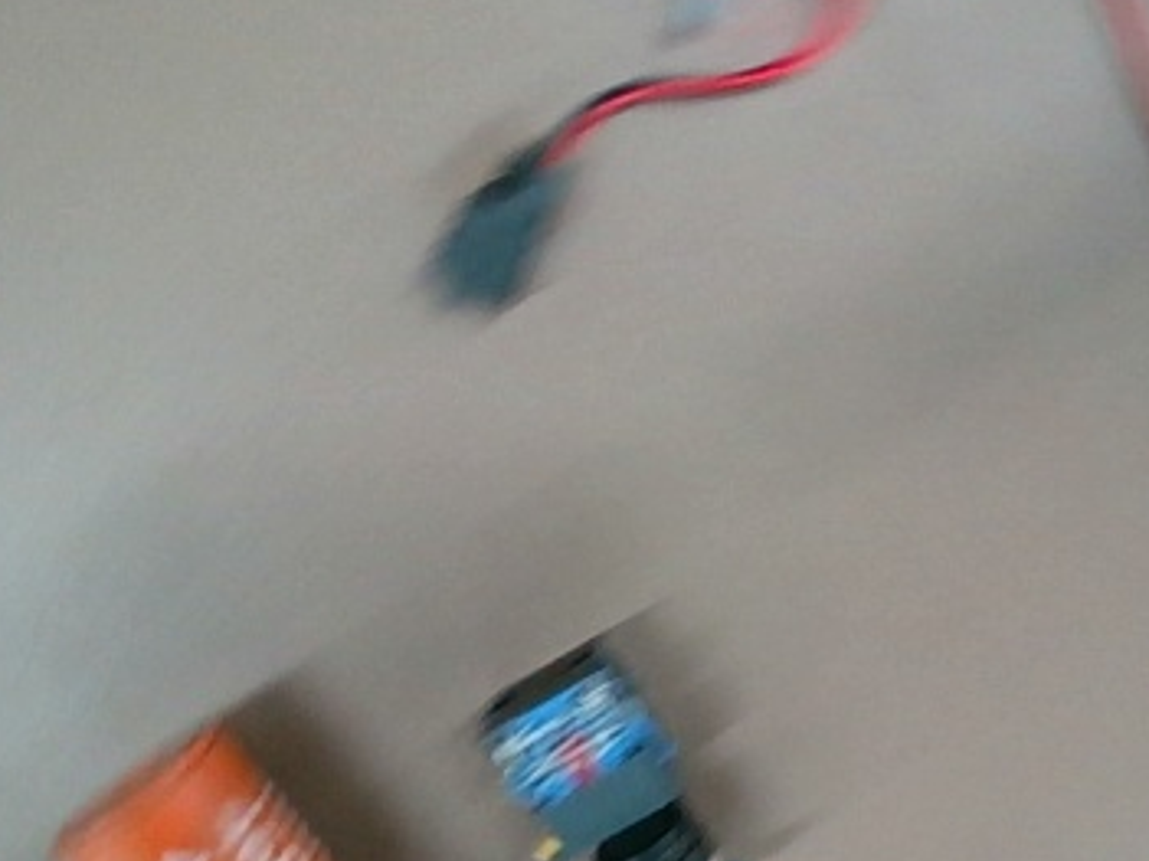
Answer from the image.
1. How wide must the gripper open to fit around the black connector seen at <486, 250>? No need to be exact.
About 2 cm, judging by the image.
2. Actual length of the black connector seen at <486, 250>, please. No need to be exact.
That's around 4 cm.
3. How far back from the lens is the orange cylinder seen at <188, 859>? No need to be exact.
Roughly 29 cm.
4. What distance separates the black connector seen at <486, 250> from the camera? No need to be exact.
The black connector seen at <486, 250> sits about 29 cm away.
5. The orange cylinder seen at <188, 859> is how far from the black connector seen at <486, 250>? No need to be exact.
16 cm or so.
